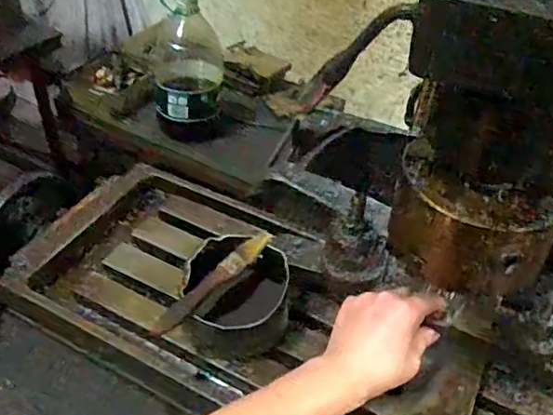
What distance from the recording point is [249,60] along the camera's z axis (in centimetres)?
184.1

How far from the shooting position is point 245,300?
1.896 feet

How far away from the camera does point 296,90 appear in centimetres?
165.8

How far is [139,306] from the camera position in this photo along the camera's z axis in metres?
0.645

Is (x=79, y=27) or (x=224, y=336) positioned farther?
(x=79, y=27)

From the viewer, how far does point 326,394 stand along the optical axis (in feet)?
1.421

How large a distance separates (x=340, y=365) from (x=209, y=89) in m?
1.194

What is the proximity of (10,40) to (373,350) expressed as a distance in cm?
162.3

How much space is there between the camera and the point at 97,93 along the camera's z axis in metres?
1.636

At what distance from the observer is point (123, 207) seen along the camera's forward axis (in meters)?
0.713

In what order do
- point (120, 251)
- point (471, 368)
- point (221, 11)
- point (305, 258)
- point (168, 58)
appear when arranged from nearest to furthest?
point (471, 368)
point (305, 258)
point (120, 251)
point (168, 58)
point (221, 11)

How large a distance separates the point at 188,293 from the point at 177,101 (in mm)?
1042

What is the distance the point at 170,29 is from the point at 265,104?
37.5 cm

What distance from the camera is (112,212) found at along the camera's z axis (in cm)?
70.0

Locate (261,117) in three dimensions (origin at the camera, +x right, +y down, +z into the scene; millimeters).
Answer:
(-46, -265, 1684)

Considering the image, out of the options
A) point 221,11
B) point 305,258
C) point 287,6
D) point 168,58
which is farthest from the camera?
point 221,11

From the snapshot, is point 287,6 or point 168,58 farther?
point 287,6

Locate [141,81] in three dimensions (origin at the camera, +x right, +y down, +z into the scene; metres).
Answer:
(-0.406, -0.380, 1.709)

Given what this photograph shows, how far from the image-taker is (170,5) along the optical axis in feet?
4.502

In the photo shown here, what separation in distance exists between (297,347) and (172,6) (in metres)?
1.058

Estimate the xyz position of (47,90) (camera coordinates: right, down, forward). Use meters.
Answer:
(-0.701, -0.358, 1.734)

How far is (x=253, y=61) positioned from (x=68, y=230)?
126.1cm

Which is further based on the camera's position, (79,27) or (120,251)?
(79,27)
